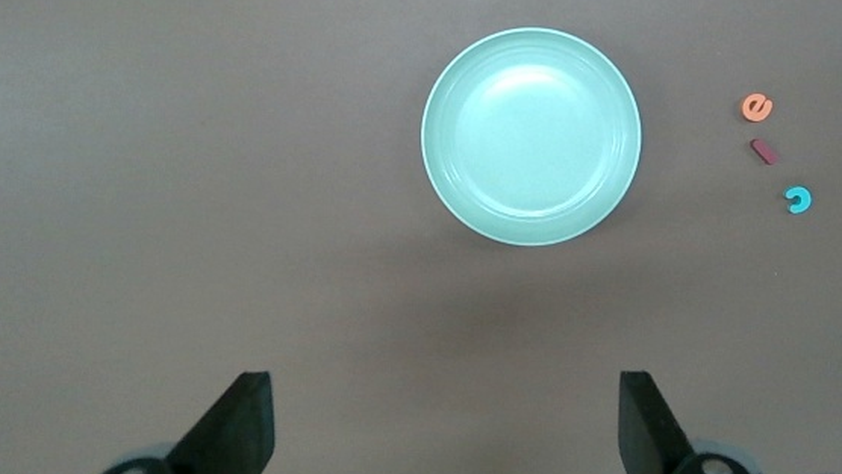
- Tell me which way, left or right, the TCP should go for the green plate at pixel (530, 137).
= right
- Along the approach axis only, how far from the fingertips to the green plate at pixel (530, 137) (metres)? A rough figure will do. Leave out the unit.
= 0.39
